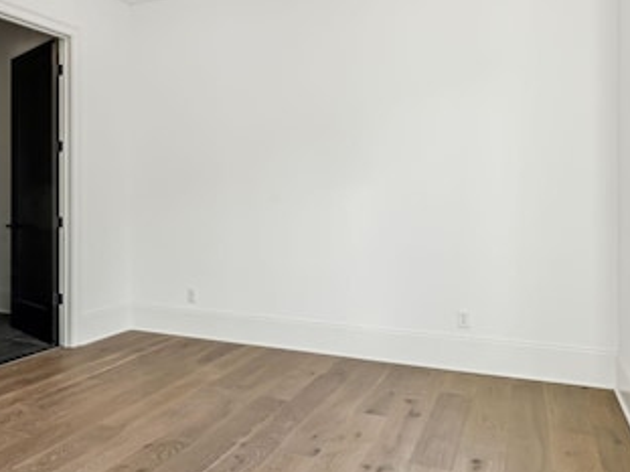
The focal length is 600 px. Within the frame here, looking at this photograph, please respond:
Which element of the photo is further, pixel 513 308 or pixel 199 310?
pixel 199 310

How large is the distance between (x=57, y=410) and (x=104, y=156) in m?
2.28

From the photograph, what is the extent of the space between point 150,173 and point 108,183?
389 mm

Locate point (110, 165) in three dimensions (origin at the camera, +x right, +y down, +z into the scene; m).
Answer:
(-1.73, -0.60, 4.79)

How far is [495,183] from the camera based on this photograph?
13.5 ft

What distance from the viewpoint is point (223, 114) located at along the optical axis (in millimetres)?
4743

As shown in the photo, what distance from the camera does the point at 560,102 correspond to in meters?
3.96

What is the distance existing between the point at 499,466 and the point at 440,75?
2.49 m

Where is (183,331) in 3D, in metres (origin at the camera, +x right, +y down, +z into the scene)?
(-1.12, 0.79, 4.92)

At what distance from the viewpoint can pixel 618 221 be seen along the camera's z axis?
12.6 ft

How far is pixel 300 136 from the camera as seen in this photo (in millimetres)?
4537

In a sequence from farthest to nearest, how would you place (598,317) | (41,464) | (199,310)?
(199,310)
(598,317)
(41,464)

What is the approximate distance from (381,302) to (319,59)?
183 cm

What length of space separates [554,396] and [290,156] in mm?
2306

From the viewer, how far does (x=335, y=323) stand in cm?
450

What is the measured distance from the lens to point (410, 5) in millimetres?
4218

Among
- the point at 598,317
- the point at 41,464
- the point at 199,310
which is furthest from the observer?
the point at 199,310

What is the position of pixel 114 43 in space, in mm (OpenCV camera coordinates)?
(-1697, -1625, 4759)

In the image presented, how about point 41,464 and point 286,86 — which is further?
point 286,86

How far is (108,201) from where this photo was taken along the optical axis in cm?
479

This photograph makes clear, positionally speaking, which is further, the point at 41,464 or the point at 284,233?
the point at 284,233

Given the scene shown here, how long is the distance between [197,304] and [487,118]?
260 cm

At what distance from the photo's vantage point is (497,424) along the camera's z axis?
3.32m
